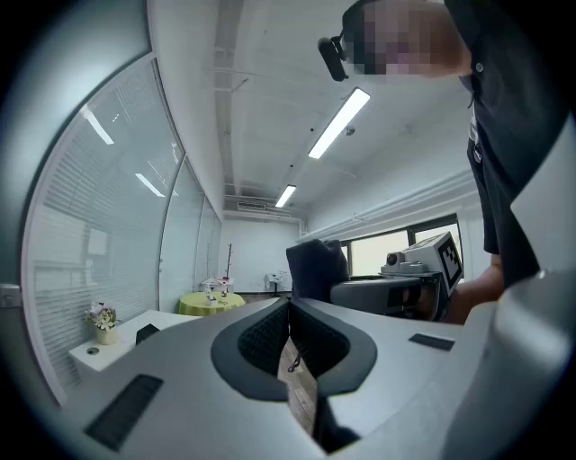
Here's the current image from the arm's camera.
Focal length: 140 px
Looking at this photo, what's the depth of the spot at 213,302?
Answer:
It's roughly 1.29 meters from the lens.
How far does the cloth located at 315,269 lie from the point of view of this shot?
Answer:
Looks like 0.13 meters.
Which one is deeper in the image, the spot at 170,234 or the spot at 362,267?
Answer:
The spot at 362,267 is further away.
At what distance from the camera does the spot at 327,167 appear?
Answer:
Looks like 2.75 meters.
